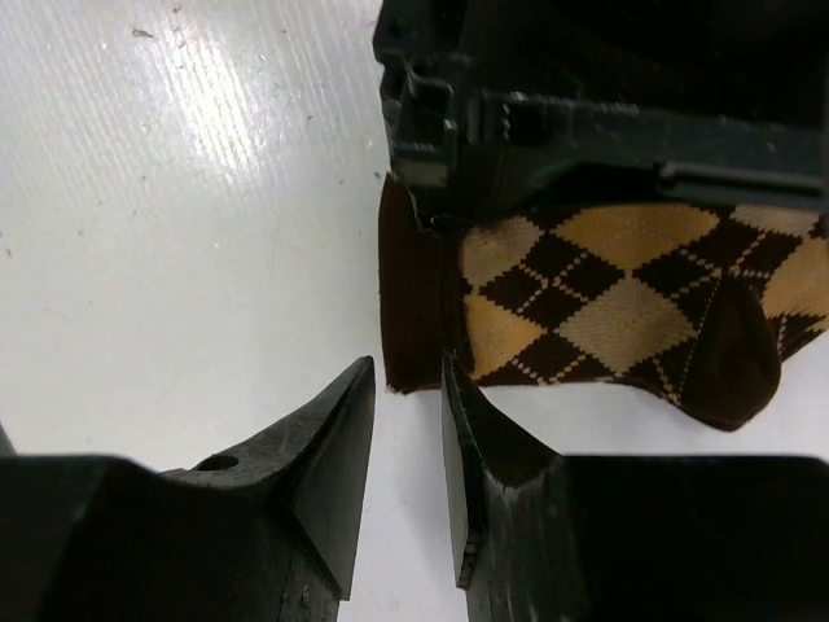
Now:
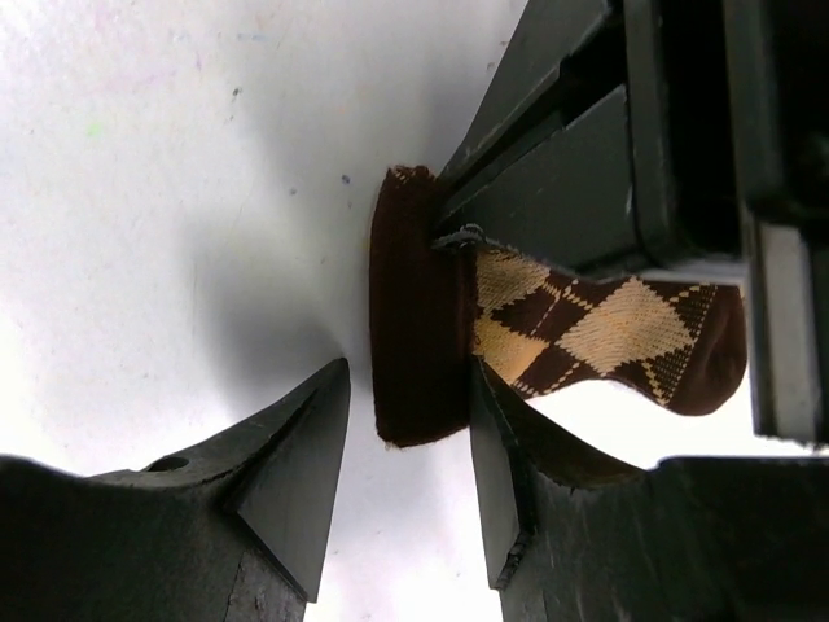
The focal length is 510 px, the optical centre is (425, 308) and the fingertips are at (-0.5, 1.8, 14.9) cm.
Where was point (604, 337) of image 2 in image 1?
[610, 334]
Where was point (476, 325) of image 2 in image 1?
[465, 299]
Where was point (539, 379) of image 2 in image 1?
[541, 364]
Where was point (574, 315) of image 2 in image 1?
[569, 306]
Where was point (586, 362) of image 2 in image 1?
[593, 356]
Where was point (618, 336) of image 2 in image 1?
[627, 334]
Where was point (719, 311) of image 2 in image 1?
[724, 306]
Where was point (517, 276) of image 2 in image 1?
[496, 257]
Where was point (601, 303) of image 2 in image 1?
[598, 298]
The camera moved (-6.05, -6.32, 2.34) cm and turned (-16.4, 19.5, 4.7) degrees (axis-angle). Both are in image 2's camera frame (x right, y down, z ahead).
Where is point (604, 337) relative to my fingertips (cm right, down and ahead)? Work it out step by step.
In image 1: (610, 334)
Lens distortion: small
Corrected for the turn = (610, 334) rotated by (16.4, -19.5, -4.7) degrees = (426, 179)
Disparity in x = 426 - 604 = -178 px
Pixels from centre = 426 - 425 = 1 px
Depth = (focal length * move right - pixels from centre * move ahead) / disparity = (510 * (-6.05) - 1 * 2.34) / (-178) = (-3085.5 - 2.34) / (-178) = -3087.84 / (-178) = 17.3 cm
Right of the camera = (x - centre x) * depth / focal length = (604 - 425) * 17.3 / 510 = 6.1 cm
Down from the camera = (y - centre y) * depth / focal length = (337 - 308) * 17.3 / 510 = 1.0 cm
Offset = (right, down, depth) - fingertips = (6.1, 1.0, 17.3) - (-0.5, 1.8, 14.9) = (6.6, -0.8, 2.4) cm
Between the fingers? no
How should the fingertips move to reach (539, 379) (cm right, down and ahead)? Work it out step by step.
In image 1: (541, 364)
Lens distortion: small
Corrected for the turn = (541, 364) rotated by (16.4, -19.5, -4.7) degrees = (363, 213)
Disparity in x = 363 - 539 = -176 px
Pixels from centre = 363 - 425 = -62 px
Depth = (focal length * move right - pixels from centre * move ahead) / disparity = (510 * (-6.05) - (-62) * 2.34) / (-176) = (-3085.5 - (-145.08)) / (-176) = -2940.42 / (-176) = 16.7 cm
Right of the camera = (x - centre x) * depth / focal length = (539 - 425) * 16.7 / 510 = 3.7 cm
Down from the camera = (y - centre y) * depth / focal length = (379 - 308) * 16.7 / 510 = 2.3 cm
Offset = (right, down, depth) - fingertips = (3.7, 2.3, 16.7) - (-0.5, 1.8, 14.9) = (4.2, 0.5, 1.8) cm
Between the fingers? maybe
